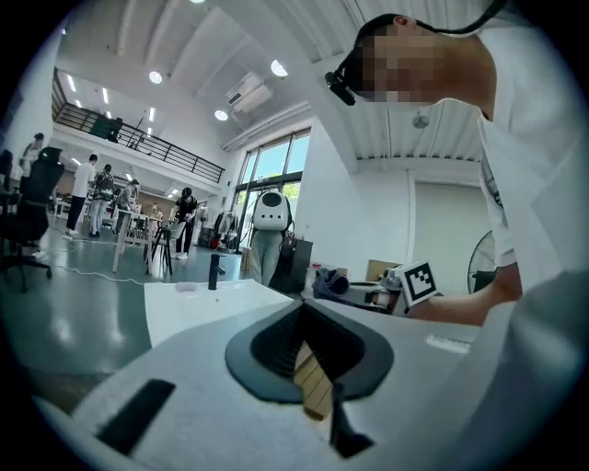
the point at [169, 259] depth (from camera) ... 152.6cm
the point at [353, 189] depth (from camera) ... 260.9cm
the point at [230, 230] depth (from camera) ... 468.5cm
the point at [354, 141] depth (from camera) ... 204.1cm
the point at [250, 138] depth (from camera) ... 513.7cm
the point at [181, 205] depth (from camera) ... 222.2cm
